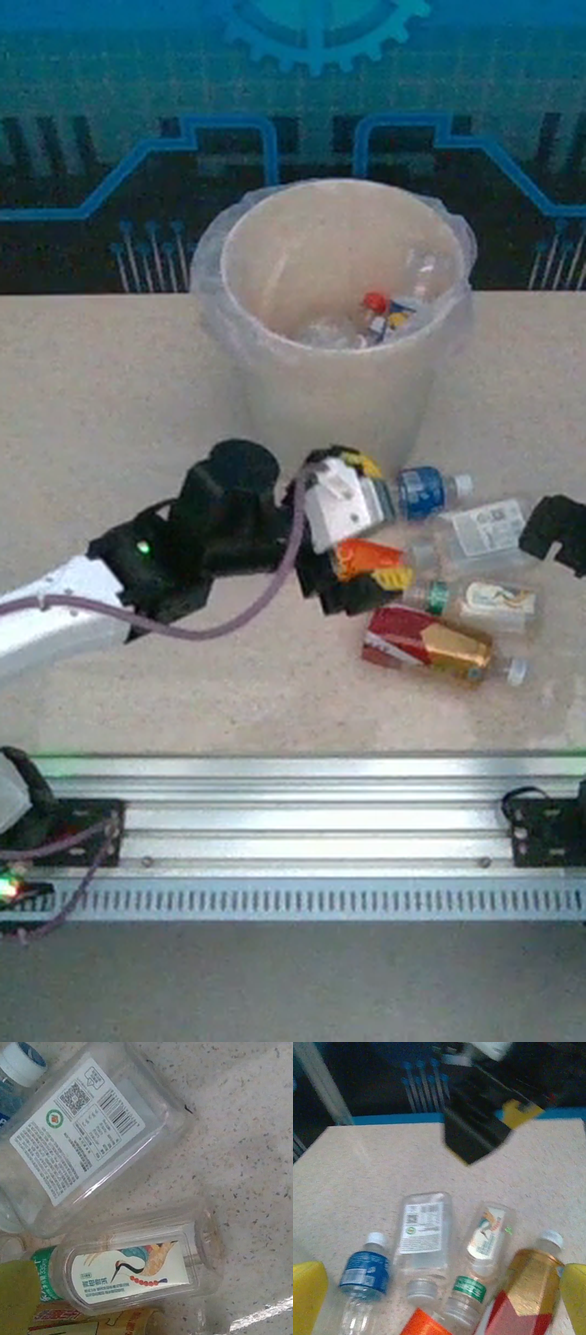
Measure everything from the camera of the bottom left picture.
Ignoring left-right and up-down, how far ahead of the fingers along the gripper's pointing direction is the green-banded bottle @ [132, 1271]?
about 7.2 cm

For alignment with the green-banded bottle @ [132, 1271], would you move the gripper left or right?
left

